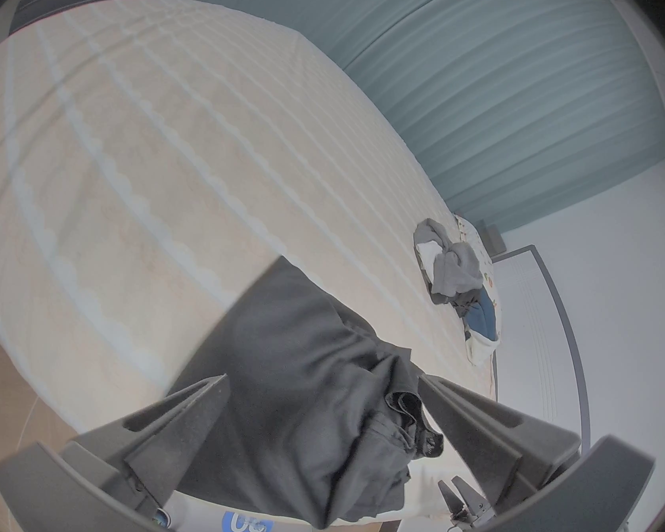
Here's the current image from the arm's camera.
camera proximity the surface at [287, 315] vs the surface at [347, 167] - The surface at [287, 315].
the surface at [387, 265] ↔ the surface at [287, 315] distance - 23.2 cm.
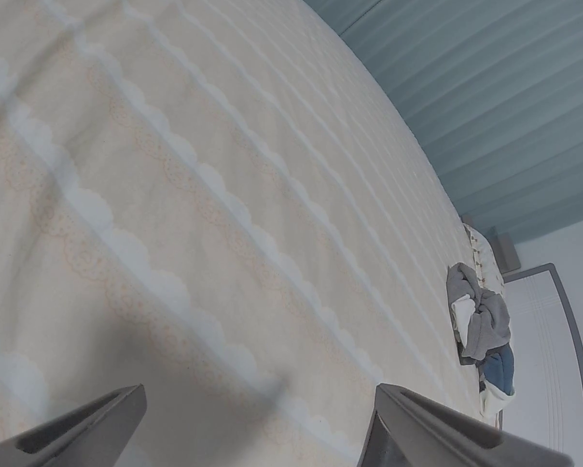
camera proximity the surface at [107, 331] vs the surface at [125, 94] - The surface at [107, 331].
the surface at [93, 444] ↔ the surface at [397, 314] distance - 31.2 cm.
